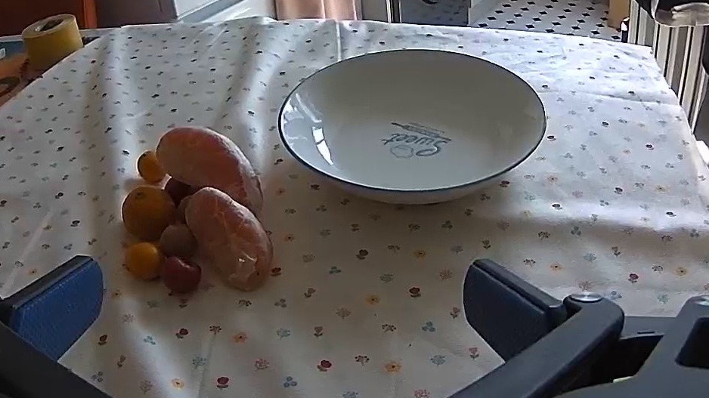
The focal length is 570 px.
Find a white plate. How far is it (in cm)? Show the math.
Position in the image: (404, 127)
Opposite edges: (279, 126), (545, 126)
Span in pixels = 545 - 279 = 266 px
Real span ~ 19.9 cm
Distance from the camera = focal length * real span / span in pixels = 570 * 19.9 / 266 = 42.6 cm
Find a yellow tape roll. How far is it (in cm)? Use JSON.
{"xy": [51, 38], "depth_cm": 69.5}
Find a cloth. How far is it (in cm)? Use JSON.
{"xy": [358, 325], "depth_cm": 30.6}
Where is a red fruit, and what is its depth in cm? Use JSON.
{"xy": [181, 276], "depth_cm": 33.6}
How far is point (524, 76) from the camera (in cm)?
51.1
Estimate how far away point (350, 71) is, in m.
0.50
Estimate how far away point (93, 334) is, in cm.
32.2
